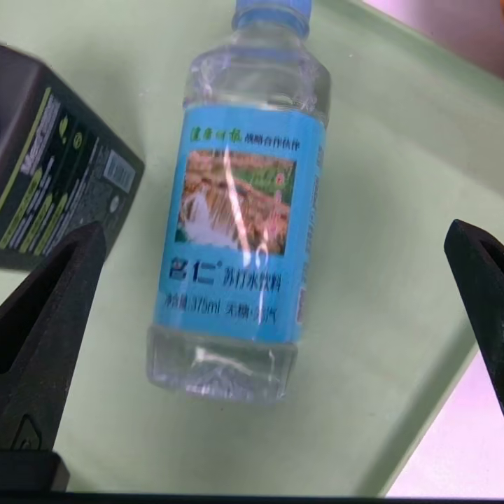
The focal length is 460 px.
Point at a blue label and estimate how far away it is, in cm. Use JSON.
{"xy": [250, 152], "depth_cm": 16.1}
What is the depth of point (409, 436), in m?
0.198
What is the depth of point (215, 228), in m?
0.160
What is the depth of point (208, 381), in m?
0.159
